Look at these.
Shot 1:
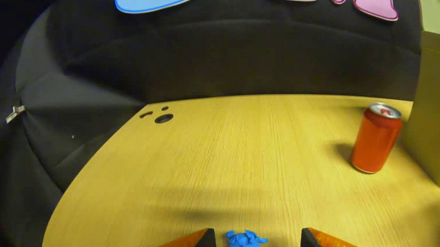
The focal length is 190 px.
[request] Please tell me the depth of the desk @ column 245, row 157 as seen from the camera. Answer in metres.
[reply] Somewhere near 0.30 metres.
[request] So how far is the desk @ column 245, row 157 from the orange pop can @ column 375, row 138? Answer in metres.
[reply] I get 0.21 metres.
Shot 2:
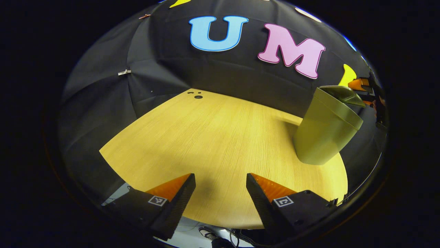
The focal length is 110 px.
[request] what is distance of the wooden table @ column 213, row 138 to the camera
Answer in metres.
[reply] Looks like 0.40 metres.
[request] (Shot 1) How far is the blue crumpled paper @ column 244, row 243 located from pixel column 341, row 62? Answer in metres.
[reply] roughly 0.52 metres
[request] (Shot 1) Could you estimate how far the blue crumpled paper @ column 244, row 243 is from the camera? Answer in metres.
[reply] Close to 0.15 metres.
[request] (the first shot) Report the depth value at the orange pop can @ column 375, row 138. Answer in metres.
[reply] Around 0.19 metres.
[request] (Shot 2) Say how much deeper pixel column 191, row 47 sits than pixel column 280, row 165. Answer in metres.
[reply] 0.14 metres farther.
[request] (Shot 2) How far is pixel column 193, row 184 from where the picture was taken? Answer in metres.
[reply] Close to 0.14 metres.
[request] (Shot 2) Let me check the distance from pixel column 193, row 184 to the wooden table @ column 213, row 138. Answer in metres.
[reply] Best guess: 0.27 metres.
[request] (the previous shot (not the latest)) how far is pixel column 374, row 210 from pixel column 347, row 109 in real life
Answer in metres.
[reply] About 0.35 metres.
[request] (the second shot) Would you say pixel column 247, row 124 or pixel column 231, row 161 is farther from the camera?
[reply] That would be pixel column 247, row 124.
